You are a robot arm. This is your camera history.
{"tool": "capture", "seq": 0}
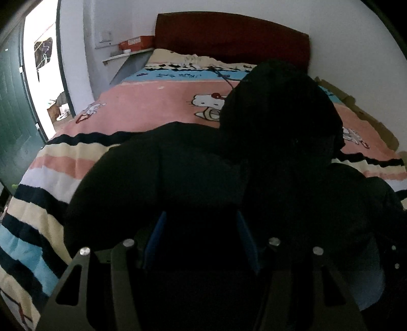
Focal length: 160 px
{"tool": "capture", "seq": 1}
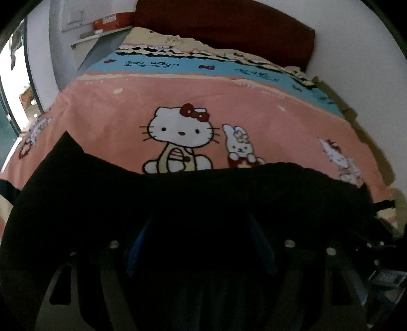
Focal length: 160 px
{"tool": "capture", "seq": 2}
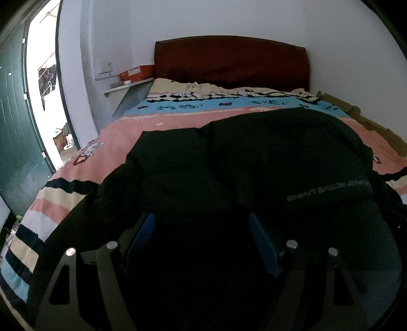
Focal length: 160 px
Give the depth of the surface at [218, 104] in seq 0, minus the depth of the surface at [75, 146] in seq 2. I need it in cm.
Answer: -133.2 cm
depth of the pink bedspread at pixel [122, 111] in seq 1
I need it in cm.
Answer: About 30.4 cm
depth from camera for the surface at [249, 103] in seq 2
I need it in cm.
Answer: About 78.9 cm
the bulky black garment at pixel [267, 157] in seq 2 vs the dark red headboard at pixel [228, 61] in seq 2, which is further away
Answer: The dark red headboard
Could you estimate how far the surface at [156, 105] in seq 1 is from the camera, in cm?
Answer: About 33.9 cm
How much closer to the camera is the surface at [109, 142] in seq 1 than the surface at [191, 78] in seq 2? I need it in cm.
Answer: 89.7 cm
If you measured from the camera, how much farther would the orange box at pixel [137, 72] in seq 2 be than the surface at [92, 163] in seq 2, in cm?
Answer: About 66.4 cm
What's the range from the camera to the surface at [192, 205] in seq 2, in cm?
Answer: About 13.3 cm
